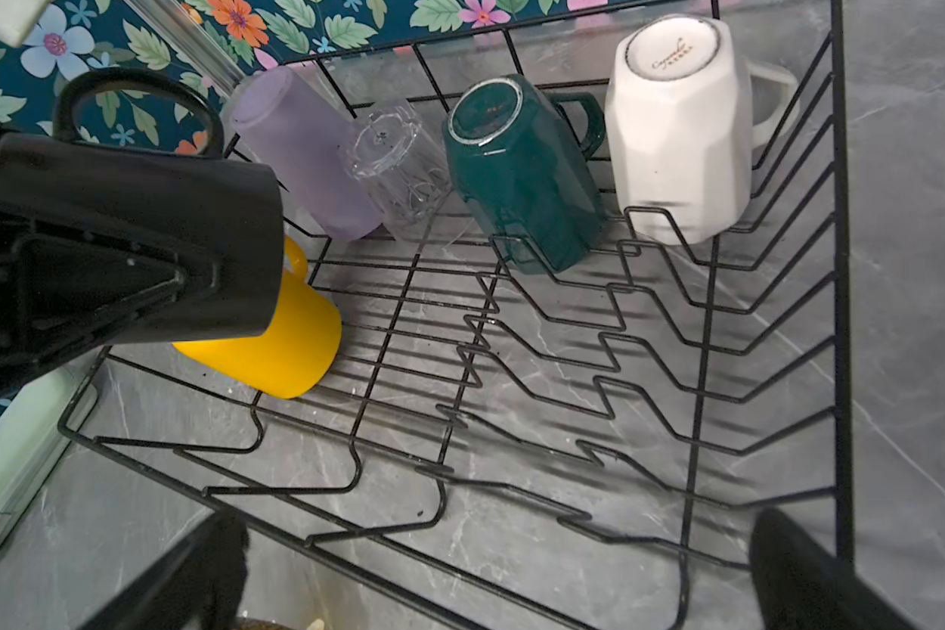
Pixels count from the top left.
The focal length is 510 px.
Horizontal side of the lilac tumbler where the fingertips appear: right
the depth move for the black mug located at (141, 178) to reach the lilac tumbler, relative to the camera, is farther
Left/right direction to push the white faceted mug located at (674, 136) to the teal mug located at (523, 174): left.
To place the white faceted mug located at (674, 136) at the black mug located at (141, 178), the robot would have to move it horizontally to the left in the image.
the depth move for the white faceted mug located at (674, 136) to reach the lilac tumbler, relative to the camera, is farther
